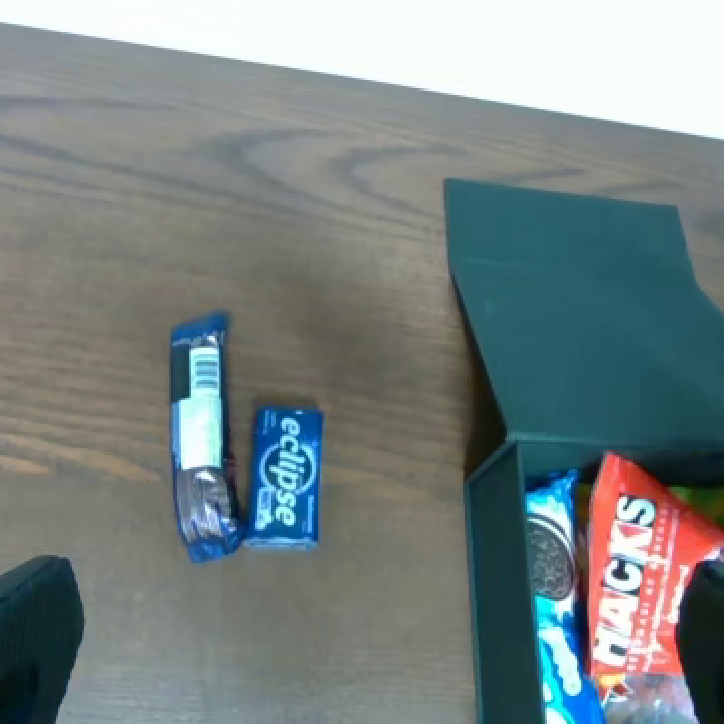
### How far ahead of the fingertips, in the direction they point, is the box at (618, 369) in centimeters? Answer in JSON.
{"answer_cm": 28.6}

### In this image, is the glossy blue cookie packet at (560, 570) less than 10 cm from the tips of the fingers? Answer in JSON.
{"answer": false}

### how much left or right till im lined up with the box at (618, 369)
Measure in centimeters. Answer in JSON. Positive means right.
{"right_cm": 14.9}

